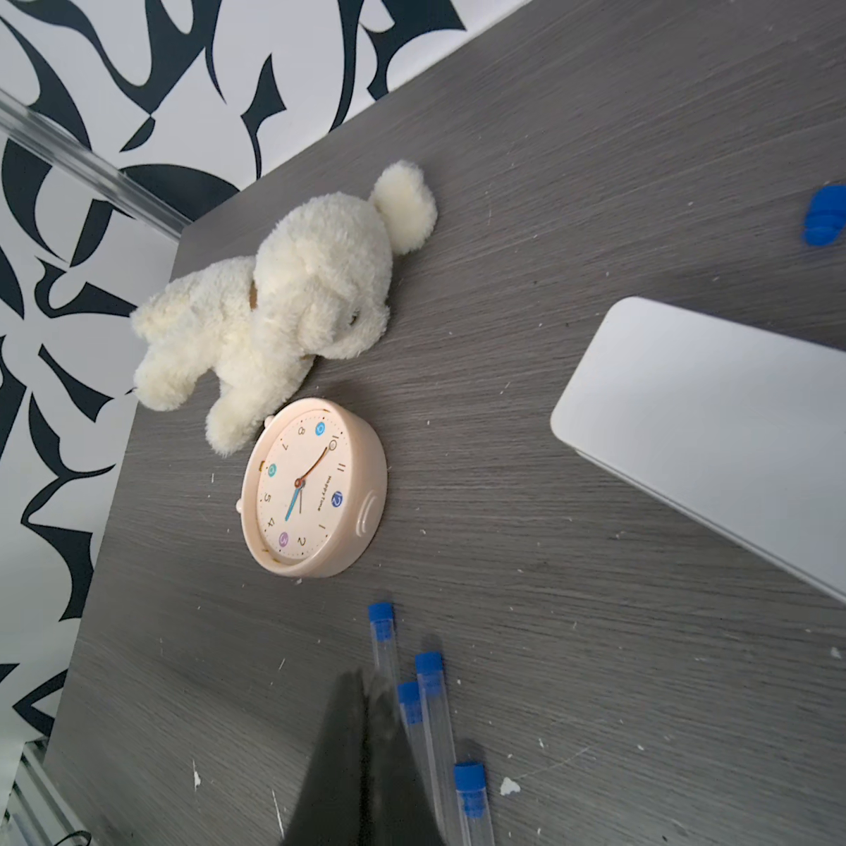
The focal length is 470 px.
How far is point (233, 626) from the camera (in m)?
0.401
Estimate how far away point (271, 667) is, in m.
0.359
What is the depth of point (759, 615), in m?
0.193
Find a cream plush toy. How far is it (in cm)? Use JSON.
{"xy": [293, 297], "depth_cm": 30.4}
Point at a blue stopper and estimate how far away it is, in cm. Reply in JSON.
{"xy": [834, 201], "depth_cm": 20.7}
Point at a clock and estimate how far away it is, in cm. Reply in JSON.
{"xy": [312, 495], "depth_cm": 33.8}
